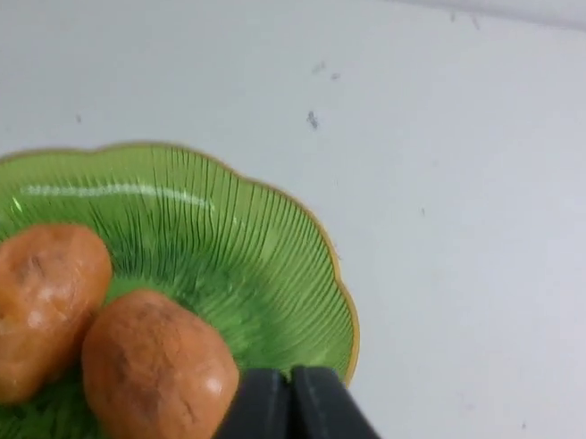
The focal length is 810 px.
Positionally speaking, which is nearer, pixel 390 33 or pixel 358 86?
pixel 358 86

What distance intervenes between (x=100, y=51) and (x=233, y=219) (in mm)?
233

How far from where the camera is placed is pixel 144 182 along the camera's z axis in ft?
1.530

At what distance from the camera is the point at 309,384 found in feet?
0.354

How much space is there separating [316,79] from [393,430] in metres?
0.305

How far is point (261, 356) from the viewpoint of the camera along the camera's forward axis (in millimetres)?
418

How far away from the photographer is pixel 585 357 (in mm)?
445

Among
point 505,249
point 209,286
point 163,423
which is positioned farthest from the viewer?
point 505,249

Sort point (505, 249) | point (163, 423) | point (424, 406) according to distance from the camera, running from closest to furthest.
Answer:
point (163, 423) < point (424, 406) < point (505, 249)

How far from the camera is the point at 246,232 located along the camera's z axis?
1.503 feet

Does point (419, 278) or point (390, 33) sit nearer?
point (419, 278)

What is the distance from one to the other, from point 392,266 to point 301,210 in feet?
0.240

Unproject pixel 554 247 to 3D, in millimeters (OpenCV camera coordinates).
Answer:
(161, 17, 507)

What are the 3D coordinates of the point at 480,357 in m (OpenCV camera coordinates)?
(0.100, 0.074, 0.438)

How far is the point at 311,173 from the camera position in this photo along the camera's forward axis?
53.7 cm

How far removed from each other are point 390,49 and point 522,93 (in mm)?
109

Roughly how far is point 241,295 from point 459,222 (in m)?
0.156

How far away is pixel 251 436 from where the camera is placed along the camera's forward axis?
0.304 ft

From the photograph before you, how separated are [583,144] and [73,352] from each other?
39.3 cm

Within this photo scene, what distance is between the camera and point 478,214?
1.714 ft

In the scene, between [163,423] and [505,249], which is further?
[505,249]

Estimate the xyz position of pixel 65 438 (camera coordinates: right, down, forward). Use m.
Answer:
(-0.106, 0.103, 0.377)

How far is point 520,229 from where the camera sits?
51.6 cm
